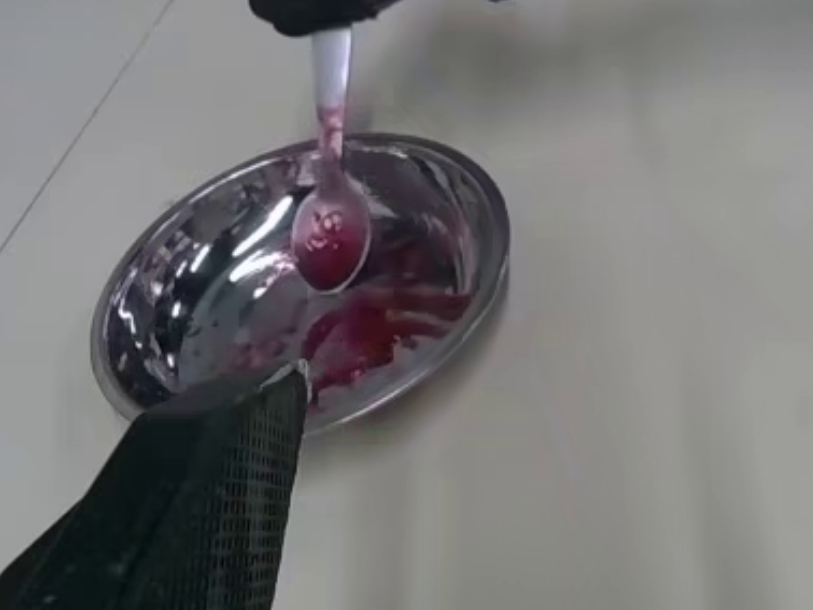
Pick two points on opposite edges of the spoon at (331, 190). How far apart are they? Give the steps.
Actual size ≈ 9.2 cm
Endpoints: (331, 31), (331, 293)
Size in the image = 293 - 31 = 262 px
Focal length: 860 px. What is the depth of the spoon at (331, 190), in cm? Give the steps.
Distance from the camera = focal length × actual size / size in the image = 860 × 9.2 / 262 = 30.2 cm
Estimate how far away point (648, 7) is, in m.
0.386
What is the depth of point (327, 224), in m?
0.300
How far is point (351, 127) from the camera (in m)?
0.366
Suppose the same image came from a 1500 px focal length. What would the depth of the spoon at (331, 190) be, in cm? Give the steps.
Distance from the camera = focal length × actual size / size in the image = 1500 × 9.2 / 262 = 52.7 cm
